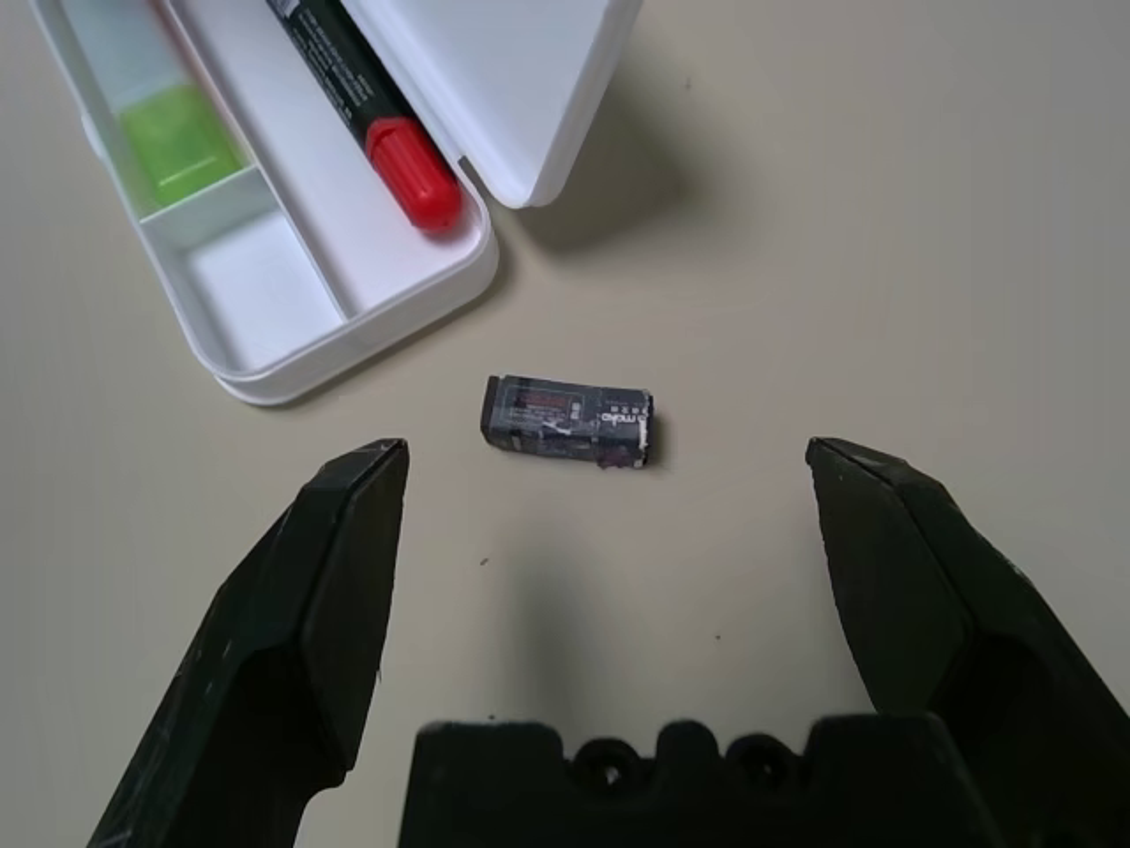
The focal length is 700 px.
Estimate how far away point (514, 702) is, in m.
0.16
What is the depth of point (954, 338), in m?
0.19
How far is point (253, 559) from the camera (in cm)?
8.5
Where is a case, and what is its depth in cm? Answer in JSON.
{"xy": [292, 265], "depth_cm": 19.6}
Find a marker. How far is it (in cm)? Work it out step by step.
Location: (359, 87)
Endpoints: (346, 122), (398, 88)
Size in pixels = sqrt((398 - 346)**2 + (122 - 88)**2) = 62 px
Physical size ~ 1.8 cm
Depth = focal length * physical size / size in pixels = 700 * 1.8 / 62 = 20.3 cm
